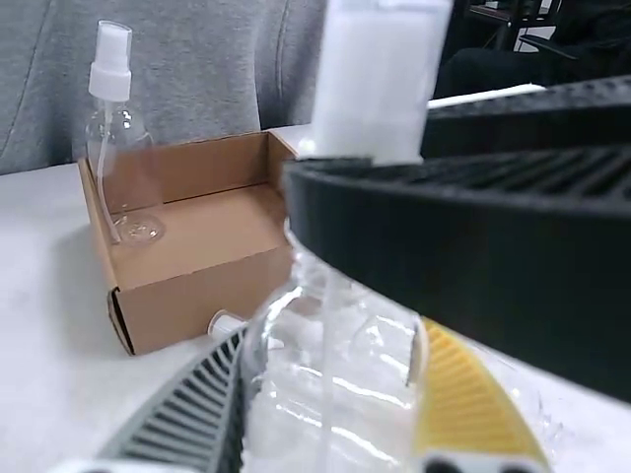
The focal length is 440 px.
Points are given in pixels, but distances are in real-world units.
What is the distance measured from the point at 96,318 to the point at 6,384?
0.06 m

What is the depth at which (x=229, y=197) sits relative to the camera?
44.3 cm

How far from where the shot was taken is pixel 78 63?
419 mm

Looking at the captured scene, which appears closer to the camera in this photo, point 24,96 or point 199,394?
point 199,394

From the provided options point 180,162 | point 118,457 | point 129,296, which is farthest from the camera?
point 180,162

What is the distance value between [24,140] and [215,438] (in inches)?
18.55

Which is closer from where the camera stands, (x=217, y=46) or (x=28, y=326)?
(x=28, y=326)

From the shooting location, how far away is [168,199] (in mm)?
425

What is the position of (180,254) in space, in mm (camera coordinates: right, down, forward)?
(-115, 16, 374)

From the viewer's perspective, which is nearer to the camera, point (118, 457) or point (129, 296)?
point (118, 457)

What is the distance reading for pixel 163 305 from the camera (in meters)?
0.27

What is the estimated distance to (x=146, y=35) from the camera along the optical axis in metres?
0.42

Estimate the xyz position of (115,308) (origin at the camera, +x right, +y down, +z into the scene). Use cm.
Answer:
(-11.7, 4.2, 26.0)

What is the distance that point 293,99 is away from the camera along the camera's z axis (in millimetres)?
572

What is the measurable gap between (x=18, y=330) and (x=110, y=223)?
0.336 ft

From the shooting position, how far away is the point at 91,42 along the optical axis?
1.349ft

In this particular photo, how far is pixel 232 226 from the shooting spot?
40.6cm

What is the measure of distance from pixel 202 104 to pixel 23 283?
9.80 inches

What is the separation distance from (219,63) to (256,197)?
0.15 m

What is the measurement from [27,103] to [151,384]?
0.31 metres

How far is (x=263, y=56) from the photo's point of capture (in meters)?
0.51

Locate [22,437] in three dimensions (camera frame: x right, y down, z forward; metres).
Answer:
(-0.162, 0.111, 0.244)

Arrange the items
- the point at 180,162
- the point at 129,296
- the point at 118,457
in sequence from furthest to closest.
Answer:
1. the point at 180,162
2. the point at 129,296
3. the point at 118,457
